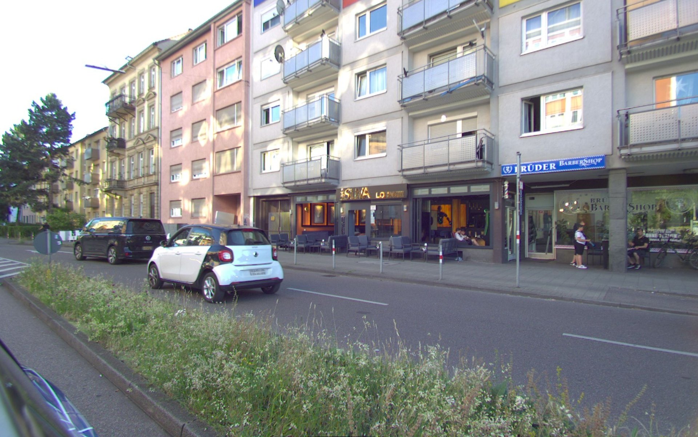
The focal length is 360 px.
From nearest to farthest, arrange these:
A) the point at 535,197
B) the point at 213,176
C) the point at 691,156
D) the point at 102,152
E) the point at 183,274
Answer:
1. the point at 183,274
2. the point at 691,156
3. the point at 535,197
4. the point at 213,176
5. the point at 102,152

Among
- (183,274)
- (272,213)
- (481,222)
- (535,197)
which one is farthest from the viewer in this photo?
(272,213)

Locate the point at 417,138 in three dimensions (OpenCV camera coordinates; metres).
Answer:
(3.20, -3.31, 15.83)

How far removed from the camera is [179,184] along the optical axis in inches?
1158

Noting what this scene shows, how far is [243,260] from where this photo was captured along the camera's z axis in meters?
6.58

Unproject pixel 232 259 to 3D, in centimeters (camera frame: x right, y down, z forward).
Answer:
(-200, 74, 652)

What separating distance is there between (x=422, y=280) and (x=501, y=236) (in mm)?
4865

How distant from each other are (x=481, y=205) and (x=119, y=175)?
1443 inches

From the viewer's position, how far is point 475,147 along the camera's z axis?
41.2 ft

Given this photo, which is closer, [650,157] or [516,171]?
[650,157]

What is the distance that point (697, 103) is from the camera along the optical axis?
920cm

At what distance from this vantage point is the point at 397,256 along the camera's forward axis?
52.7 feet

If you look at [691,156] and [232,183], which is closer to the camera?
[691,156]

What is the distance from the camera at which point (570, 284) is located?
909 cm

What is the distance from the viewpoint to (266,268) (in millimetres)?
6814

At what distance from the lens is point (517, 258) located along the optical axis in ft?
49.2

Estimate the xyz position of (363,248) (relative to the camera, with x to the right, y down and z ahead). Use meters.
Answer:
(0.89, 1.33, 15.98)

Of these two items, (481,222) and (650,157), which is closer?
(650,157)

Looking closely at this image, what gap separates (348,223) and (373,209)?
5.54 feet

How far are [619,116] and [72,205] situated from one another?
58972 millimetres

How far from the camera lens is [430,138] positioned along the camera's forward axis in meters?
15.5

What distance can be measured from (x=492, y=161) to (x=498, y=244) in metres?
2.92

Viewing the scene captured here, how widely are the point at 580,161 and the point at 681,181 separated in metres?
3.92
